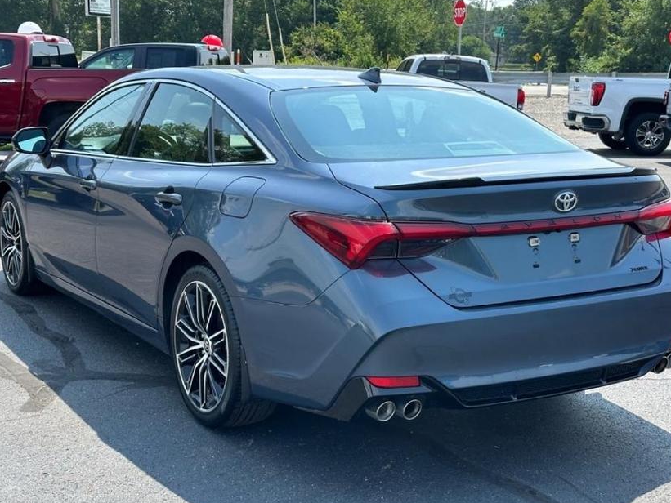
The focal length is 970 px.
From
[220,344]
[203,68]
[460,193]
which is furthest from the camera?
[203,68]

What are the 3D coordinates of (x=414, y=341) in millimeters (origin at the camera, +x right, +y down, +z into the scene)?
(280, 319, 3436)

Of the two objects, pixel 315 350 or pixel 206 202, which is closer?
pixel 315 350

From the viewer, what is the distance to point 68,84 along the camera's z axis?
15180 millimetres

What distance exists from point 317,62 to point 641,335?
39409 mm

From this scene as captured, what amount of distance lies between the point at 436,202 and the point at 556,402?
1.74m

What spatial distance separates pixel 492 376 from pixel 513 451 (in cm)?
74

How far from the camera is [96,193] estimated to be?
17.4ft

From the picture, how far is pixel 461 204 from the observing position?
356 centimetres

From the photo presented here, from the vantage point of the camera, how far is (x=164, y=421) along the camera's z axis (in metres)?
4.55

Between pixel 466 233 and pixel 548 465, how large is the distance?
3.77 ft

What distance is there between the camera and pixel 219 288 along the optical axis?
4.13 meters

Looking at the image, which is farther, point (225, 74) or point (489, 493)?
point (225, 74)

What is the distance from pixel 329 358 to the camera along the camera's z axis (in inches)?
141

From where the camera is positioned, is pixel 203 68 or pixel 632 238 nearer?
pixel 632 238

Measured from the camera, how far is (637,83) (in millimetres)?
17554

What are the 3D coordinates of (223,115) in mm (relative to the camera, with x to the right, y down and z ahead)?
(-522, -634, 4551)

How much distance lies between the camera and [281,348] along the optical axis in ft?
12.4

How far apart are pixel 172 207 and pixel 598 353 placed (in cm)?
202

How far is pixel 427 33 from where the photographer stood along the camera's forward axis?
49.7m

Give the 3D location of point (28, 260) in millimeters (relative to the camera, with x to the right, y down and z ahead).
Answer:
(-2050, 57, 6526)

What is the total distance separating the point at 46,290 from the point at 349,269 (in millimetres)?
3951

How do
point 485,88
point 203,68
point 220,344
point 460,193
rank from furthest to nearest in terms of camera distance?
point 485,88
point 203,68
point 220,344
point 460,193
